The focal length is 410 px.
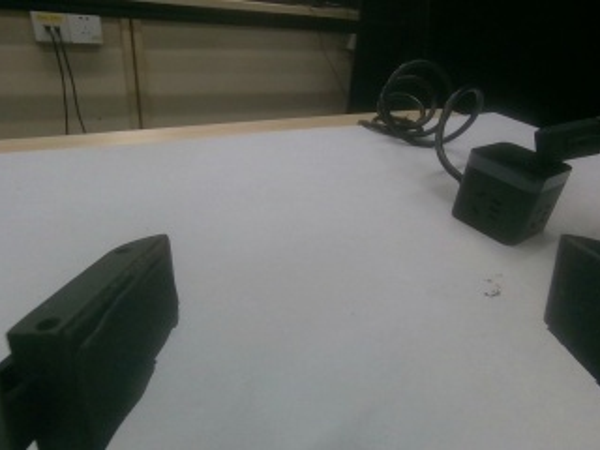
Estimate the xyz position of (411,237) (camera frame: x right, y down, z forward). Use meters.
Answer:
(0.081, 0.009, 0.293)

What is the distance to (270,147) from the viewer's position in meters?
0.411

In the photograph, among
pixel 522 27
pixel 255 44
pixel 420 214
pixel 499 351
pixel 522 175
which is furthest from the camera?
pixel 255 44

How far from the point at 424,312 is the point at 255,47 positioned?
4.802 ft

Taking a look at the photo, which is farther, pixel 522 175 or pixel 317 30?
pixel 317 30

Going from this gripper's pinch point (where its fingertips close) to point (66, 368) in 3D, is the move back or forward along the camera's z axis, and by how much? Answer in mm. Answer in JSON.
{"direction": "back", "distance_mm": 53}

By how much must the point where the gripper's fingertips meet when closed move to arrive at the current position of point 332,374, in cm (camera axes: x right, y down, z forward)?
(0.0, 6.0, 7.1)

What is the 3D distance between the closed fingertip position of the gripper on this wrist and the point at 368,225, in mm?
192

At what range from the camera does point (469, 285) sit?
0.251 m

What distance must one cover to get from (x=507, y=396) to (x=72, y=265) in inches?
9.18

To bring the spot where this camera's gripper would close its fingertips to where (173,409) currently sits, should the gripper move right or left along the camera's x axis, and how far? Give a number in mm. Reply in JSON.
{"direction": "left", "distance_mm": 65}

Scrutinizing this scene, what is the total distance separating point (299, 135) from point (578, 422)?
1.161 ft

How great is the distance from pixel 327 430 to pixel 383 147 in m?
0.347

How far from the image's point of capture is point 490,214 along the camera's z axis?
0.298 metres

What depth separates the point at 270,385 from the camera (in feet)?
0.577

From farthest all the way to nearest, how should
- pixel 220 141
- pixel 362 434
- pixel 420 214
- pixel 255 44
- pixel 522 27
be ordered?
pixel 255 44
pixel 522 27
pixel 220 141
pixel 420 214
pixel 362 434

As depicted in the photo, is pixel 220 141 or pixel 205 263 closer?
pixel 205 263

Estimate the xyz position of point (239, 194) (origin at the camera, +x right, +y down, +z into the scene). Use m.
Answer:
(-0.047, -0.024, 0.321)

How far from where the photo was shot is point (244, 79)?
1.528 meters

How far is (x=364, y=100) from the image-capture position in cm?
151.0

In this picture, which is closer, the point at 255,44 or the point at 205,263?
the point at 205,263

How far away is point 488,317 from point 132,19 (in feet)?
4.507

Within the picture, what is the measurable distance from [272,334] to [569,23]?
3.056 feet

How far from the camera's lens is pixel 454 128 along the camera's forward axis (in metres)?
0.555

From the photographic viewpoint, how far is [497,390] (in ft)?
0.603

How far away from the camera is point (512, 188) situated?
0.278m

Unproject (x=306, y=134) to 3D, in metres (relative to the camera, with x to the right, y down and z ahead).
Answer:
(0.008, -0.101, 0.454)
